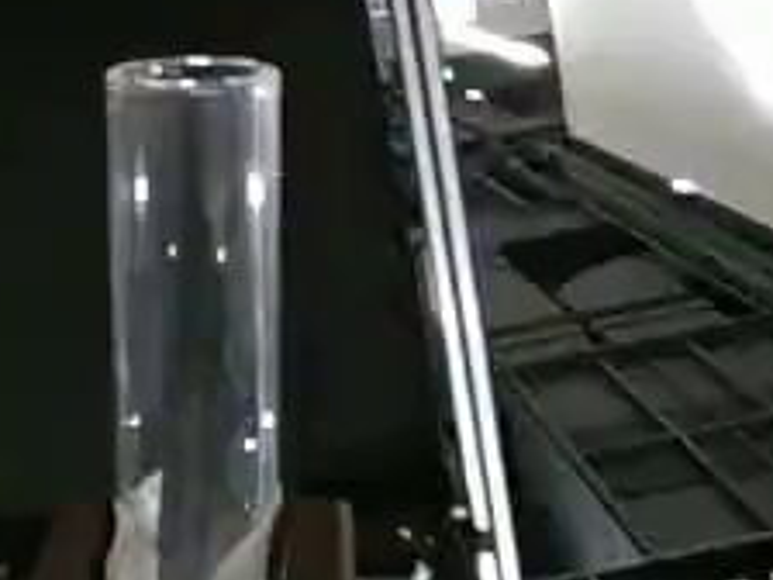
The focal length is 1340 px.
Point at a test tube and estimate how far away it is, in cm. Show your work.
Position in the image: (191, 126)
Edges: (119, 500), (277, 500)
Apparent span = 277 - 119 = 158 px
Actual span: about 1.7 cm
Depth = focal length * actual span / apparent span = 1340 * 1.7 / 158 = 14.4 cm
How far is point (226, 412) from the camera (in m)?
0.137
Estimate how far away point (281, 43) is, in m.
1.420
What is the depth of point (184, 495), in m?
0.137
